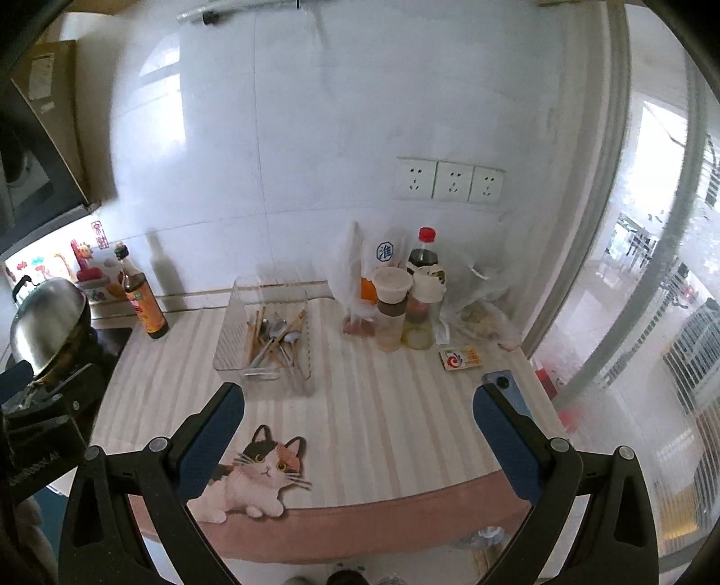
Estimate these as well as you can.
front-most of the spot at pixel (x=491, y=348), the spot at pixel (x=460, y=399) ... spot at pixel (x=460, y=399)
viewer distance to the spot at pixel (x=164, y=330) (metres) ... 0.574
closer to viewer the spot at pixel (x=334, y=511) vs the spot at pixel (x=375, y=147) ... spot at pixel (x=334, y=511)
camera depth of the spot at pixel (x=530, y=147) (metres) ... 0.483
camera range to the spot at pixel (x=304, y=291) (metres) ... 0.678
